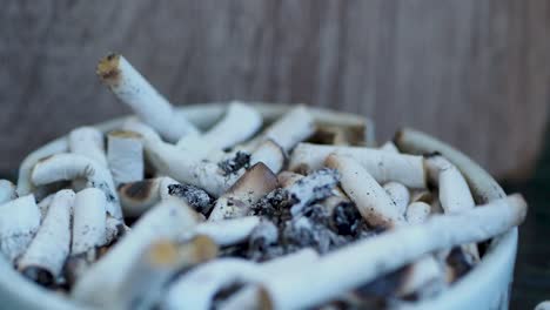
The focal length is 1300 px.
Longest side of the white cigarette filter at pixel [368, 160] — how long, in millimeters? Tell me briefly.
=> Approximately 27 mm.
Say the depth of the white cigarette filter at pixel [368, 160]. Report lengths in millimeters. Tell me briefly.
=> Approximately 263 mm.
